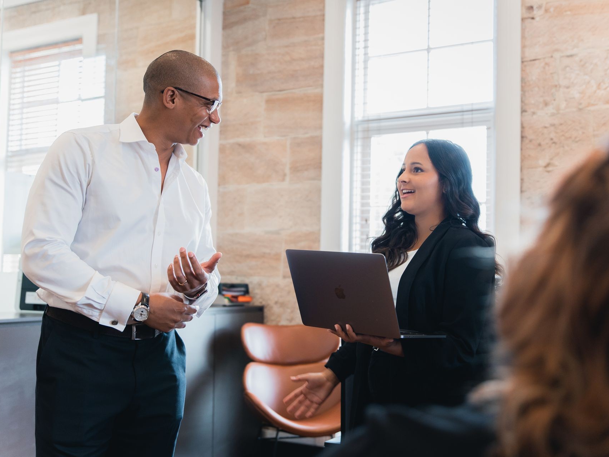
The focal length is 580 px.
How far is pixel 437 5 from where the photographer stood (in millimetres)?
3530

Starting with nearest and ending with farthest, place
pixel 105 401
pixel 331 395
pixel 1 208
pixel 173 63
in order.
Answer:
pixel 105 401 → pixel 173 63 → pixel 1 208 → pixel 331 395

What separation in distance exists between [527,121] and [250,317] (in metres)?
1.99

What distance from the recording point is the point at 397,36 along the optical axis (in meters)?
3.63

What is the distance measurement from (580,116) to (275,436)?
245cm

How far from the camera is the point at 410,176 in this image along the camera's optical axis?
2127mm

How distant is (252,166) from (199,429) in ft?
5.54

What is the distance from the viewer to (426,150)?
2.14 metres

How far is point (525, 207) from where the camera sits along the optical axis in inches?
114

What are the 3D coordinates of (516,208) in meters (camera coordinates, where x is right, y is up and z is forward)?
(1.14, 0.11, 3.07)

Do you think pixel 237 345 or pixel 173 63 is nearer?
pixel 173 63

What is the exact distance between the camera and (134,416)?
5.81ft

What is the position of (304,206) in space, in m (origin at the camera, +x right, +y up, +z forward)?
(0.00, 0.14, 3.70)

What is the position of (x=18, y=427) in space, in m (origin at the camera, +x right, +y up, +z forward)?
(-1.11, -0.77, 2.25)

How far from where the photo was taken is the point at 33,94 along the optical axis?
9.42ft

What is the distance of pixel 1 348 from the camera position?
222 cm

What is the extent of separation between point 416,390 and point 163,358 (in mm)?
803

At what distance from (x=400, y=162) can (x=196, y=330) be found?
1.60 metres

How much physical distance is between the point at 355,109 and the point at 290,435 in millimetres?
2113

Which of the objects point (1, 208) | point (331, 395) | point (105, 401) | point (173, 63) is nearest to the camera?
point (105, 401)

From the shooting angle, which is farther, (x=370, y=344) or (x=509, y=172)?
(x=509, y=172)

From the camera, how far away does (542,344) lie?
542 mm

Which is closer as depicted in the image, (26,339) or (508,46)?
(26,339)
